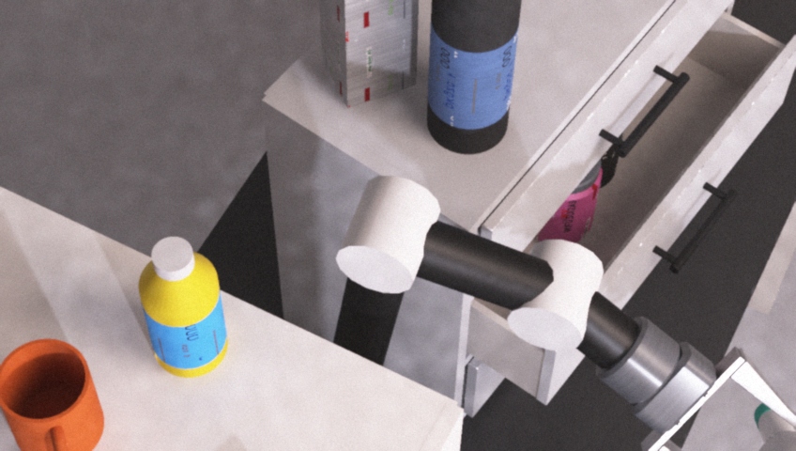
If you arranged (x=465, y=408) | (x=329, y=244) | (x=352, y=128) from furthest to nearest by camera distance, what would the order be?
(x=465, y=408) > (x=329, y=244) > (x=352, y=128)

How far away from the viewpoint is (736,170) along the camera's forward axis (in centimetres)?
201.8

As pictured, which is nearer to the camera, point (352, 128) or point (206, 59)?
point (352, 128)

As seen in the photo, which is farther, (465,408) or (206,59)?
(206,59)

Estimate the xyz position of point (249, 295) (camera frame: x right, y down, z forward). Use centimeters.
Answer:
(-17.4, 8.2, 191.7)

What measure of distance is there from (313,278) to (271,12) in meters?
1.592

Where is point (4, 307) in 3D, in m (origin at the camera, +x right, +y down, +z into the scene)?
(-0.318, 0.066, 1.322)

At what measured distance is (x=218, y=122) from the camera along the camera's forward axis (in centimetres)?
312.7

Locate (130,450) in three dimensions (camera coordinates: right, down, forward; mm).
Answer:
(-205, 172, 1256)

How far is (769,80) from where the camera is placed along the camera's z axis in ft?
5.757

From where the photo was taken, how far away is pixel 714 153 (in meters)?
1.707

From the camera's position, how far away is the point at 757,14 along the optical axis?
2152mm

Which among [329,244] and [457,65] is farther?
[329,244]

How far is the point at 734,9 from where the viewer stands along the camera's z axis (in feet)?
7.073

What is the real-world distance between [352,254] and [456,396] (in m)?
0.532

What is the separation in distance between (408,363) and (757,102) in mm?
467

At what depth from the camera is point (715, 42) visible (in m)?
1.868

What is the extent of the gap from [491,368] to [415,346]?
100 millimetres

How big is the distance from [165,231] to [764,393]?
1788mm

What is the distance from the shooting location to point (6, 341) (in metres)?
1.305

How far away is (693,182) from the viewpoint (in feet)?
5.558

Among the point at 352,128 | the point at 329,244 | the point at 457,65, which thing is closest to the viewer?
the point at 457,65

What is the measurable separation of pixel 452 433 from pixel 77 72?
207.5 cm
